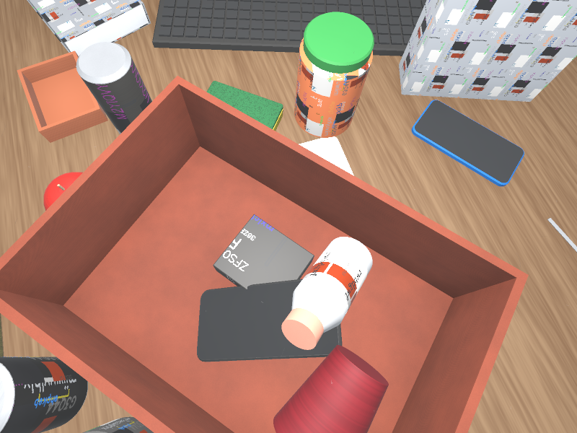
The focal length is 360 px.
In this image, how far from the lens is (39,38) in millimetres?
536

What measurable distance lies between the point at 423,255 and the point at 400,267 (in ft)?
0.200

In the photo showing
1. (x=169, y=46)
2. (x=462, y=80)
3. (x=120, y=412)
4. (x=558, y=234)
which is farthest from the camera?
(x=169, y=46)

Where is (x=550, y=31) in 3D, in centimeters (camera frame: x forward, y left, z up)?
(41.8, -30.2, 21.3)

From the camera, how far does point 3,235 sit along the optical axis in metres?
0.427

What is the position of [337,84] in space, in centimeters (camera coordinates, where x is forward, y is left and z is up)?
(38.9, -5.2, 14.2)

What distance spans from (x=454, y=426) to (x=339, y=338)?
0.109 m

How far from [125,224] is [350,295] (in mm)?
276

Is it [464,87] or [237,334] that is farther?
[464,87]

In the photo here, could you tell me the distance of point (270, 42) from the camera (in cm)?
53.3

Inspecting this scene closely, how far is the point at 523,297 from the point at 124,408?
1.411 ft

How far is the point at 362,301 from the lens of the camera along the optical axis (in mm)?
414

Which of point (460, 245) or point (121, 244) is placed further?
point (121, 244)

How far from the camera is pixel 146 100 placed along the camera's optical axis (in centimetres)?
40.9

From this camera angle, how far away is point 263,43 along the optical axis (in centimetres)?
53.2

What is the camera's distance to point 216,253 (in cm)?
42.7

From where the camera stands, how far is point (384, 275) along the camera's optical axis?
0.426 m
